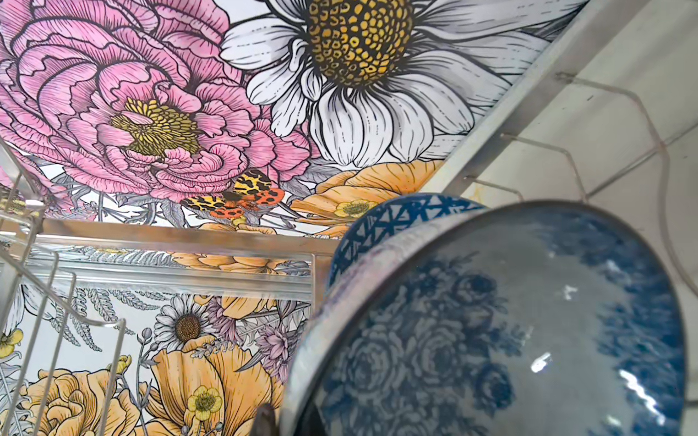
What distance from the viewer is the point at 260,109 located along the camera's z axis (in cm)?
33.9

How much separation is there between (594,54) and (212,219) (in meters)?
0.484

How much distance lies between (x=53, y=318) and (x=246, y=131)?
25.27 inches

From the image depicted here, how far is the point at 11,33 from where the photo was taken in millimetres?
245

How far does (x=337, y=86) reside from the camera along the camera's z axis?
1.052 feet

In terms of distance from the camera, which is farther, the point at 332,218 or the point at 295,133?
the point at 332,218

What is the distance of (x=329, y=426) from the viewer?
11.3cm

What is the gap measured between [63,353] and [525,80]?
85.7cm

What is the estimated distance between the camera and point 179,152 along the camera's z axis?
39.3cm

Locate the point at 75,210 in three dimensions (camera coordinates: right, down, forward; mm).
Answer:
(-423, -11, 507)

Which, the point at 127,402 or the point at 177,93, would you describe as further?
the point at 127,402

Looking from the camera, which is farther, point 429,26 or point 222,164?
point 222,164

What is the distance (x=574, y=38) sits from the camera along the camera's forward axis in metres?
0.260

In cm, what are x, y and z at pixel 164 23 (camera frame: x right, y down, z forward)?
(-13.7, -13.5, 25.2)

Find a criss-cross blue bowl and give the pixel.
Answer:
[392, 215]

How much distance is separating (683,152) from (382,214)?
13.6 centimetres

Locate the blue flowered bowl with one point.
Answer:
(501,363)

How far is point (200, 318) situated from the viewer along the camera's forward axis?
0.761 m

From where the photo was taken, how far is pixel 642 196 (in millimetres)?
214
